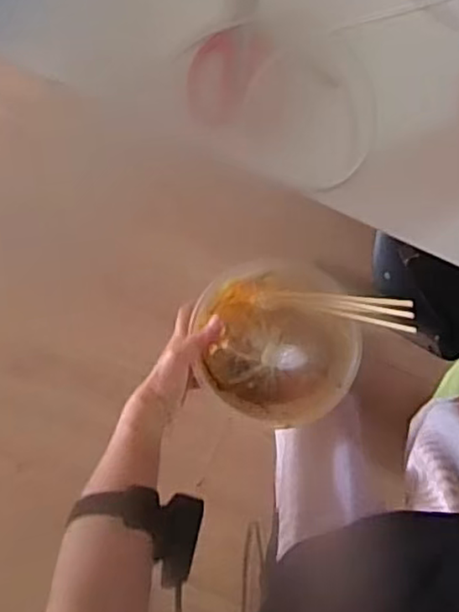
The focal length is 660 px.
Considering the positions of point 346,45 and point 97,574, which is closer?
point 97,574

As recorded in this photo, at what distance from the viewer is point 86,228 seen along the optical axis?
1457 mm

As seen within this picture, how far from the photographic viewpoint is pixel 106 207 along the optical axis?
143.9cm

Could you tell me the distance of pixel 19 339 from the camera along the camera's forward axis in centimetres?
150.3

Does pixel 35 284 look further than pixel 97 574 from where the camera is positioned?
Yes

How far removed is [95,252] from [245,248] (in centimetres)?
34.5

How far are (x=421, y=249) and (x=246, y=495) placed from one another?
2.850 feet

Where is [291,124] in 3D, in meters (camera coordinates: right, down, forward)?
(0.057, -0.166, 0.585)

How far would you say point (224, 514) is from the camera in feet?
4.442

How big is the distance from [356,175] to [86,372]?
103.5 cm

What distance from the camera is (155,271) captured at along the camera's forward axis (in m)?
1.429

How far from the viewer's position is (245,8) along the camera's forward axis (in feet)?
1.889

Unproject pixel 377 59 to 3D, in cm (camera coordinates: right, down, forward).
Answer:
(13.2, -22.1, 56.4)

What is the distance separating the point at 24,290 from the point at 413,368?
86.8 cm

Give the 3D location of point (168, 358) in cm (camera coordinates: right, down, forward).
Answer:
(-5.7, 4.8, 63.1)

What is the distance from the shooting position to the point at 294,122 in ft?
1.916

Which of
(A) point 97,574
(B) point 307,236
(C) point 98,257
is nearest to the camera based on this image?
(A) point 97,574

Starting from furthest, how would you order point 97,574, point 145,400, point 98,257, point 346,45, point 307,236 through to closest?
point 98,257
point 307,236
point 145,400
point 346,45
point 97,574

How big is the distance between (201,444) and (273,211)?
0.490 meters

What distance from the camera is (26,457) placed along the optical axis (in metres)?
1.537

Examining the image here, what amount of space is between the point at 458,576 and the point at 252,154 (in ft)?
1.246

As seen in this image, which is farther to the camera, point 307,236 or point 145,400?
point 307,236

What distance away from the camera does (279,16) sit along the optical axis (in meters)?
0.572
